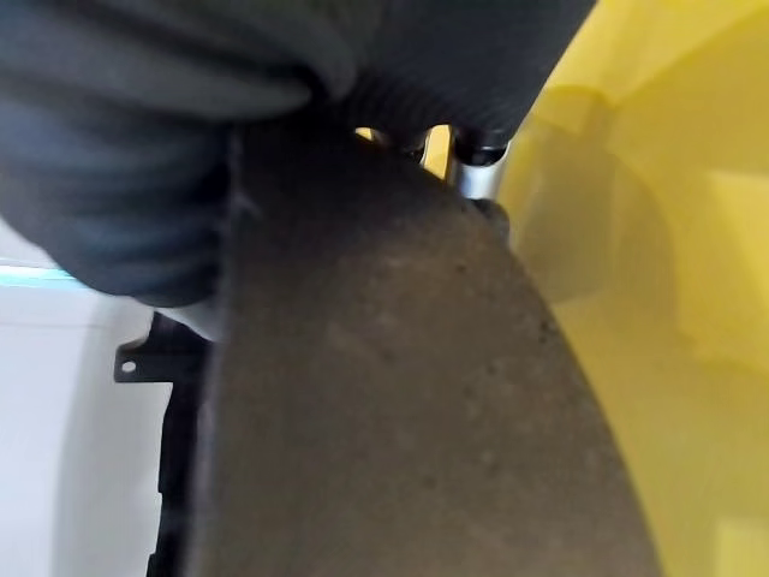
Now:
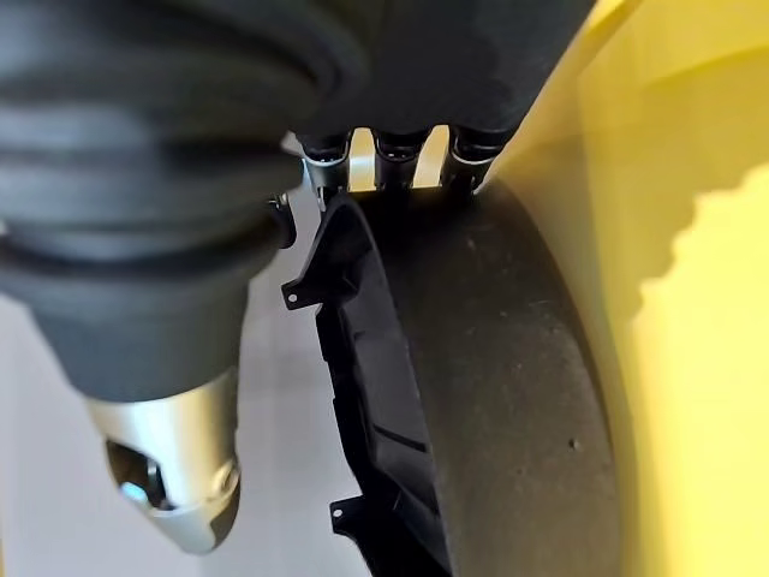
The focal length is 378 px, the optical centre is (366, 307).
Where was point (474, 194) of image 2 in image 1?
on the gripper
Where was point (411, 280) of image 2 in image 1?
moved
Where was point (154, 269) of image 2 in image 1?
on the gripper
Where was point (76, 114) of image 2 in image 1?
moved
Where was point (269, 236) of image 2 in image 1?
on the gripper
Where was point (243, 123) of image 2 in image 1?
on the gripper
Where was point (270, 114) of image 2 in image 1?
on the gripper
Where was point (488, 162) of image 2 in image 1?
on the gripper
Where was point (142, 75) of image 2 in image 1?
on the gripper
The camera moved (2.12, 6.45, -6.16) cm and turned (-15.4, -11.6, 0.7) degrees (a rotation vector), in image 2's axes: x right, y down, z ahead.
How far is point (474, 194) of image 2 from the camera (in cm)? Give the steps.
Same point in image 1: it moves with the camera, so can't triangulate
Depth ≈ 11.9 cm
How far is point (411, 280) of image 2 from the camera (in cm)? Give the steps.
Same point in image 1: it moved, so can't triangulate
Depth ≈ 9.5 cm
